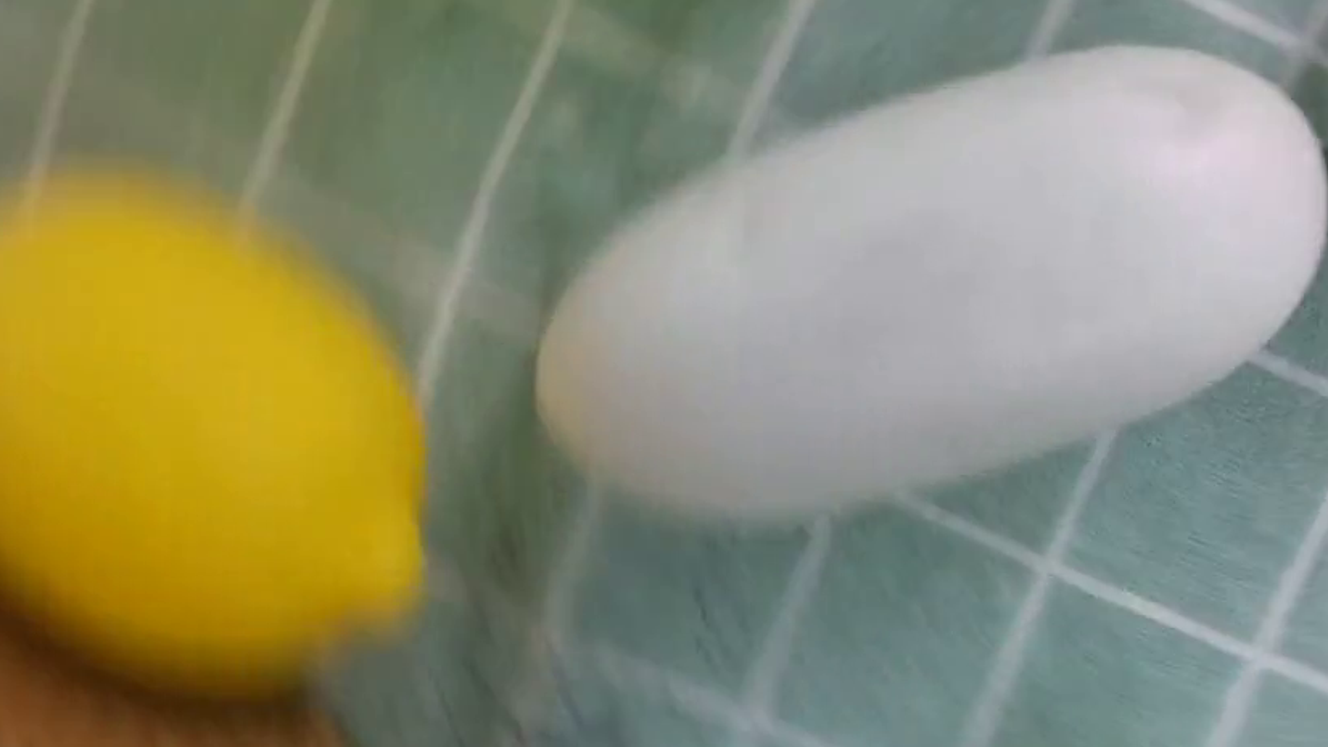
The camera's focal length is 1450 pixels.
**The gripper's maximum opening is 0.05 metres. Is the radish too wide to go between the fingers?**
yes

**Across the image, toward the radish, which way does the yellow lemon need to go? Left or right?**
right

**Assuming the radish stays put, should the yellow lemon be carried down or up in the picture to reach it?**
up

